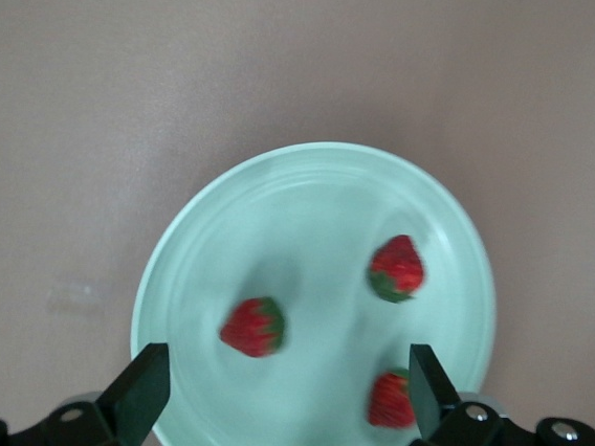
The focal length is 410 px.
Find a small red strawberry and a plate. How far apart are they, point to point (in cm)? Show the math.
Small red strawberry: at (391, 409), depth ≈ 23.0 cm
Plate: at (288, 226), depth ≈ 23.1 cm
Gap in the image plane ≈ 12.0 cm
Depth gap = 23.1 - 23.0 = 0.1 cm
Distance = √(gap in the image plane² + depth gap²) = √(12.0² + 0.1²) = 12.0 cm
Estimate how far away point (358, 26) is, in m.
0.240
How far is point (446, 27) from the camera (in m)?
0.253
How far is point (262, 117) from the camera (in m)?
0.230
